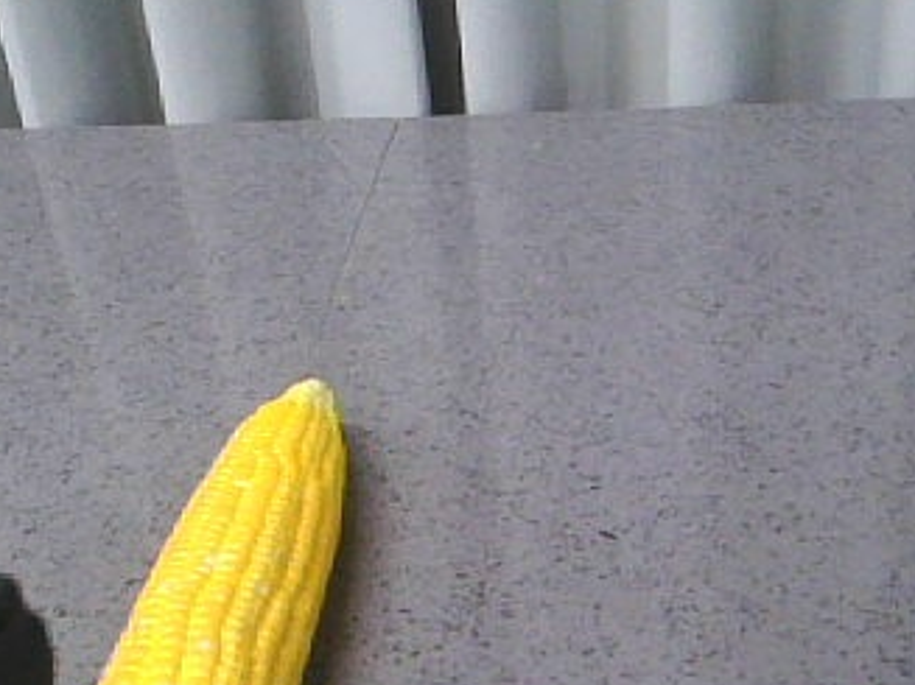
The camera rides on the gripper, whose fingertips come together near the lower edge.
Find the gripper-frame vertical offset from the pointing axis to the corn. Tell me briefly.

14.1 centimetres down in the wrist view.

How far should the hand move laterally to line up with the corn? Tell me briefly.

Roughly 7.0 centimetres left.

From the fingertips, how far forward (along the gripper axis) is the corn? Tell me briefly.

18.8 centimetres from the fingertips.

